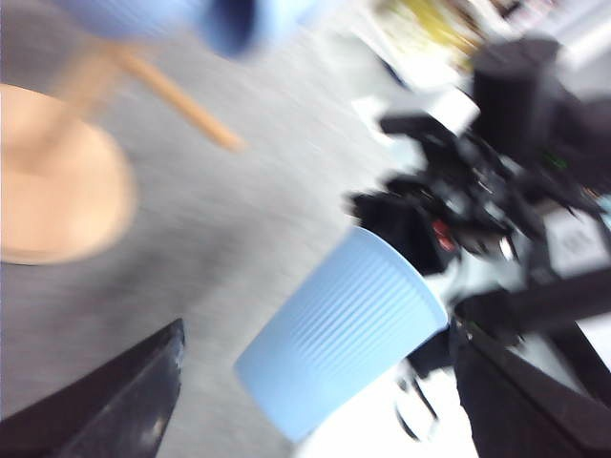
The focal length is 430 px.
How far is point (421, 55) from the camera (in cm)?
154.9
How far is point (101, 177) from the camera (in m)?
0.360
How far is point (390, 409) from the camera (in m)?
0.499
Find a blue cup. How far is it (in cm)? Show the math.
Position in the image: (366, 309)
Opposite edges: (250, 393), (412, 267)
Apparent size = √((412 - 250)² + (393 - 267)²) = 205 px
Actual size ≈ 9.8 cm
Distance = focal length × actual size / apparent size = 430 × 9.8 / 205 = 20.6 cm
